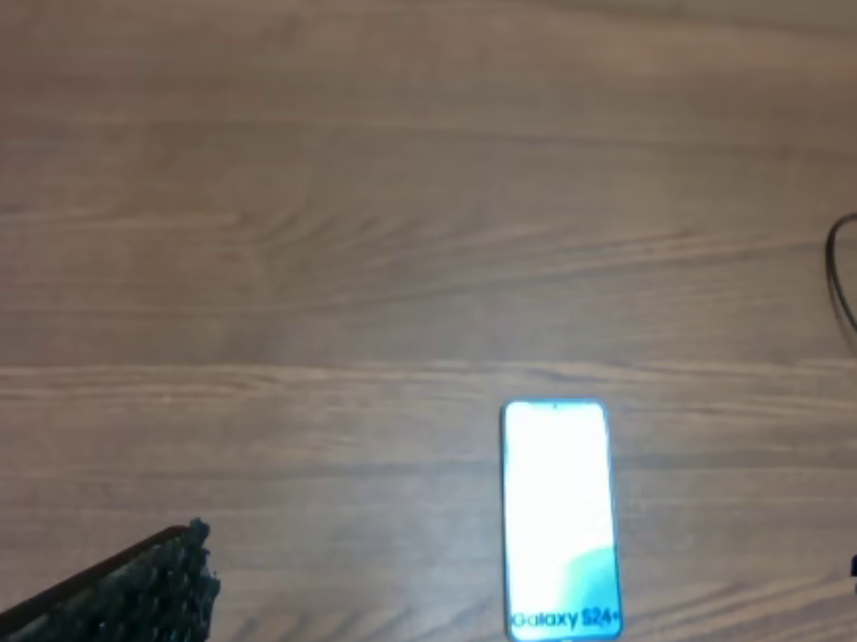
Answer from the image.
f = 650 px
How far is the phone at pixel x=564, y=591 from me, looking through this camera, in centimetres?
41.8 cm
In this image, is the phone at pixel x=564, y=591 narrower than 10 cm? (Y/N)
Y
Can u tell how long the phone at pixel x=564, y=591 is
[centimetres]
15.7 cm
